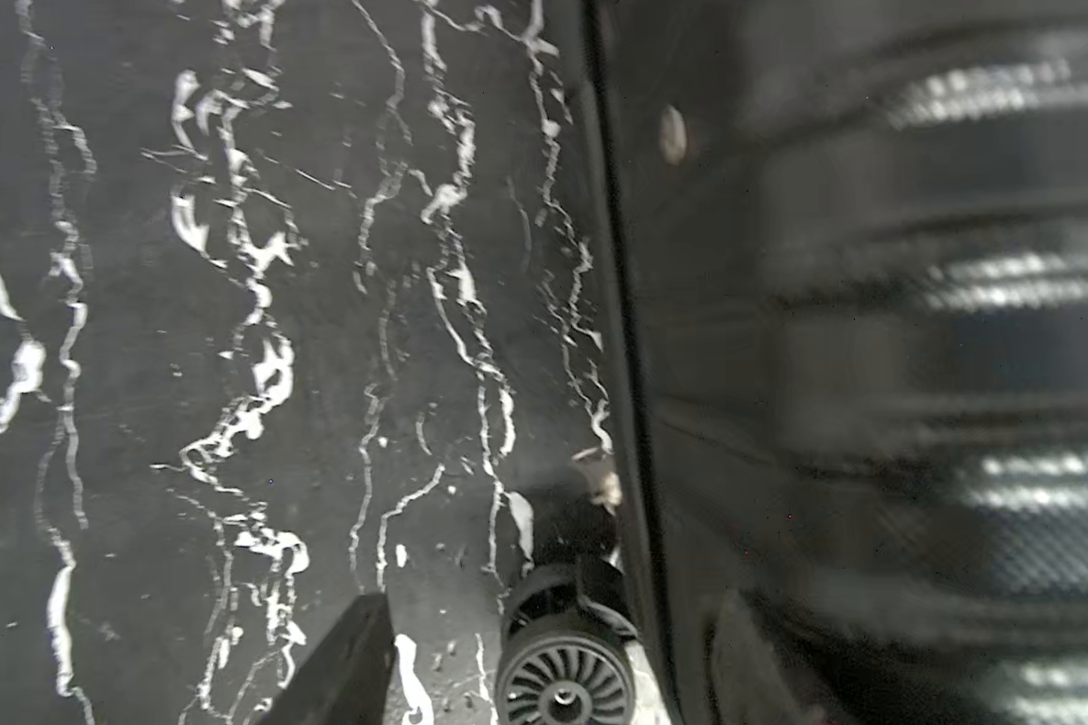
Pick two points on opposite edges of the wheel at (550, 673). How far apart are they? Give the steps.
Actual size ≈ 4.8 cm
Opposite edges: (496, 681), (628, 662)
Apparent size = √((628 − 496)² + (681 − 662)²) = 133 px
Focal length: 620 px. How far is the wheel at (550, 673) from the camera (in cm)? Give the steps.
Depth = focal length × actual size ÷ apparent size = 620 × 4.8 ÷ 133 = 22.4 cm
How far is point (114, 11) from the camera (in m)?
0.29
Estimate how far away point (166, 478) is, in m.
0.27
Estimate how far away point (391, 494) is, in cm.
27.1
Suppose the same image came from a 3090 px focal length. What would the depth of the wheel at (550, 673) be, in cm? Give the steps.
Depth = focal length × actual size ÷ apparent size = 3090 × 4.8 ÷ 133 = 111.5 cm
